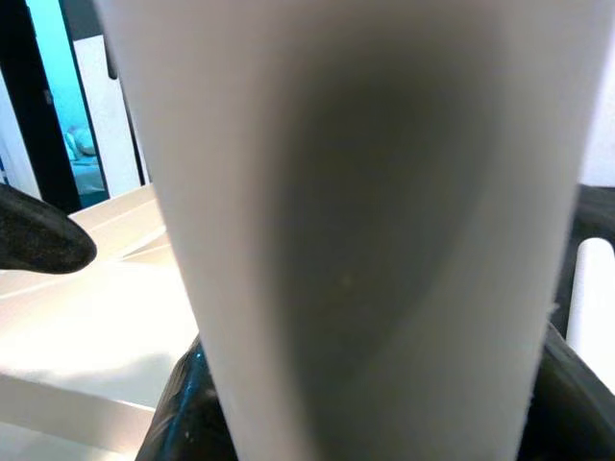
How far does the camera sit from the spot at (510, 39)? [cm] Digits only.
4.0
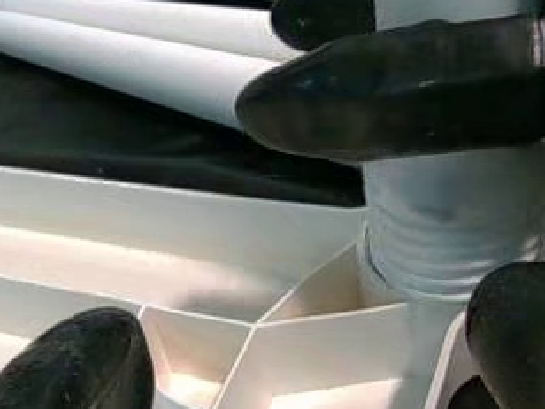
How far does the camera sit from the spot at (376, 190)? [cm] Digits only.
19.1
